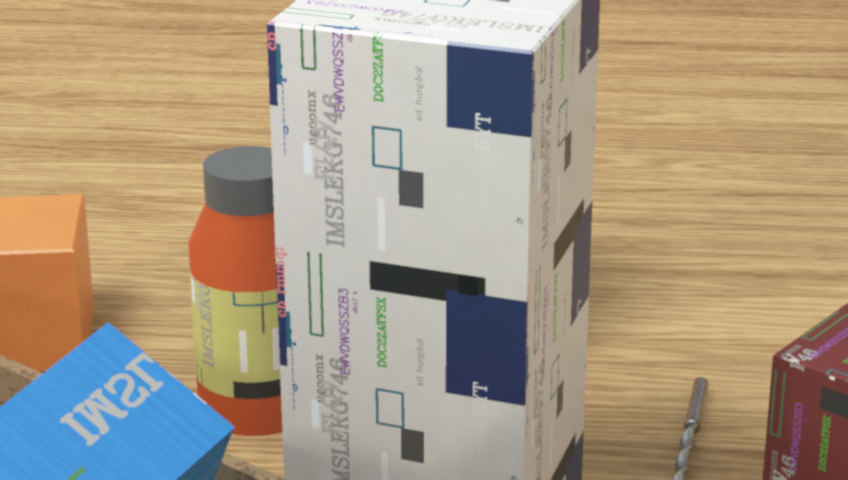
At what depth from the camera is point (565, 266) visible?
1.810 feet

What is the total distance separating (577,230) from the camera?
22.05 inches

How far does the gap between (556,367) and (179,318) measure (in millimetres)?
238

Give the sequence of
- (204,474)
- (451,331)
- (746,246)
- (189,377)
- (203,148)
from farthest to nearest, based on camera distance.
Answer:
1. (203,148)
2. (746,246)
3. (189,377)
4. (451,331)
5. (204,474)

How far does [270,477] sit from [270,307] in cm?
15.0

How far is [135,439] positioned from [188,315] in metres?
0.327

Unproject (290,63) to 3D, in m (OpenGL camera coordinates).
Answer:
(-0.035, 0.046, -0.508)

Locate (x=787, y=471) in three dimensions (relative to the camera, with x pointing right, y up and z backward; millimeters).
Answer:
(110, -70, -585)

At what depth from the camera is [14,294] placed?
2.301 feet

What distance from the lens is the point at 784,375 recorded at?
574 millimetres

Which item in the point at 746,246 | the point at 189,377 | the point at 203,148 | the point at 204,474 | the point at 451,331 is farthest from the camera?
the point at 203,148

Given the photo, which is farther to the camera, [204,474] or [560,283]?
[560,283]

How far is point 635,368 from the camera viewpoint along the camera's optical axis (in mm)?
718

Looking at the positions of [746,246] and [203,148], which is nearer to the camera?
[746,246]

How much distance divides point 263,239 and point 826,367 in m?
0.194

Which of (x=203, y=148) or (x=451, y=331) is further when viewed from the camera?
(x=203, y=148)

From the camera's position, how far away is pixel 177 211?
2.780ft

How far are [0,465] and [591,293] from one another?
0.391 m

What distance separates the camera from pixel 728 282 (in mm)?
783

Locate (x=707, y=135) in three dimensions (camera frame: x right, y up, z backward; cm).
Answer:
(13.6, 5.0, -92.6)

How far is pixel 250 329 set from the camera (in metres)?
0.657

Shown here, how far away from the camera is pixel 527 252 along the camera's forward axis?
0.508m
